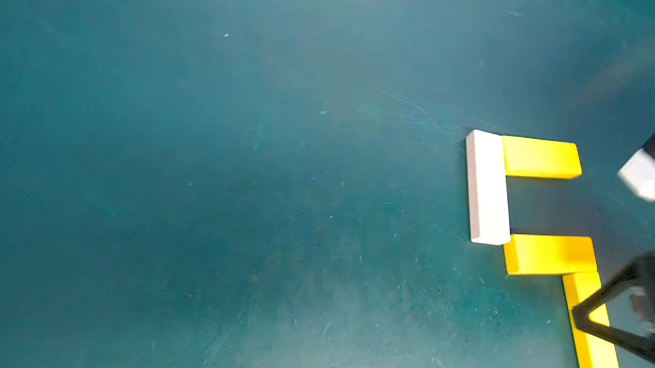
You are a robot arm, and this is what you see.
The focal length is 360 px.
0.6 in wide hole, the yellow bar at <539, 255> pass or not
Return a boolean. false
